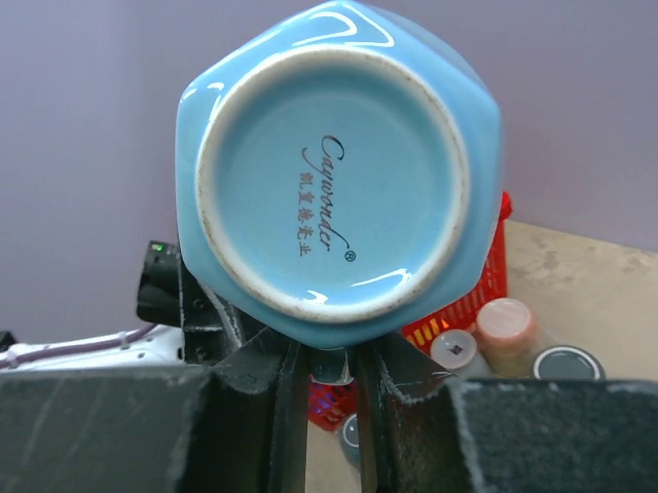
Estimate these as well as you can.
depth of the spot at 259,267
7.0 centimetres.
depth of the spot at 571,69
56.6 centimetres.
depth of the spot at 582,310
64.0 centimetres.
depth of the spot at 554,113
62.8 centimetres.
depth of the spot at 101,252
73.1 centimetres.
depth of the spot at 468,124
6.7 centimetres.
